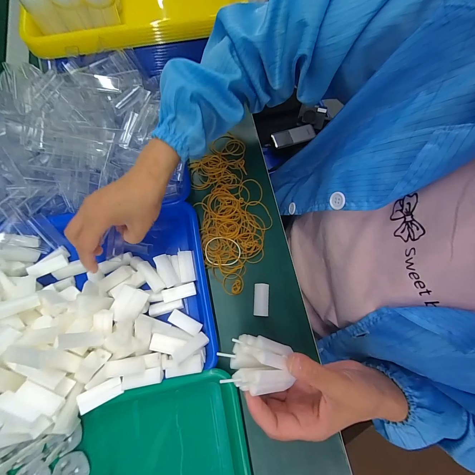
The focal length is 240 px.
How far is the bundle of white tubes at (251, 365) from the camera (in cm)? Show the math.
Endpoints: (217, 353), (292, 353)
Real span ≈ 6.9 cm
Span in pixels = 292 − 217 = 75 px
Depth = focal length × real span / span in pixels = 240 × 6.9 / 75 = 22.1 cm
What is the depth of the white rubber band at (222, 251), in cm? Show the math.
Endpoints: (203, 251), (241, 251)
Real span ≈ 5.7 cm
Span in pixels = 241 − 203 = 38 px
Depth = focal length × real span / span in pixels = 240 × 5.7 / 38 = 36.0 cm
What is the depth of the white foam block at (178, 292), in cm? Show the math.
Endpoints: (162, 296), (195, 287)
Real span ≈ 4.9 cm
Span in pixels = √((195 − 162)² + (296 − 287)²) = 34 px
Depth = focal length × real span / span in pixels = 240 × 4.9 / 34 = 34.6 cm
